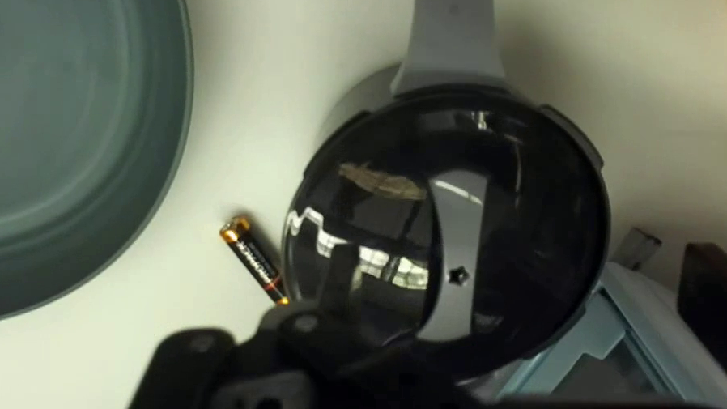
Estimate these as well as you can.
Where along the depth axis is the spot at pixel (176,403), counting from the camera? 9.6 cm
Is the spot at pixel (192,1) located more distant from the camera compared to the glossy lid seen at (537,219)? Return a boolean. true
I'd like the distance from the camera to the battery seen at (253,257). 29.2 cm
